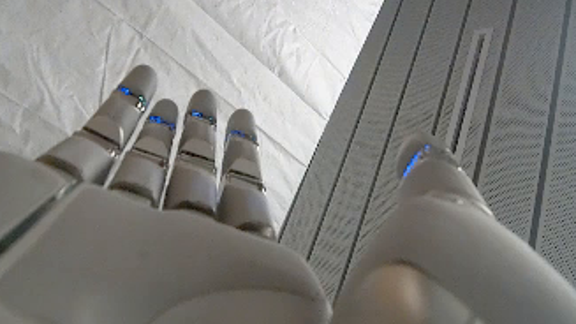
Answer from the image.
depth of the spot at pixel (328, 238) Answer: About 1.74m.
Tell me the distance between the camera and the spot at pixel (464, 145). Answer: I'd say 1.59m.
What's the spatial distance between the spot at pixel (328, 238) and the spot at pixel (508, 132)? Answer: The distance is about 0.79m.
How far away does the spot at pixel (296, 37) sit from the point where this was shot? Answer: Somewhere near 0.90m.
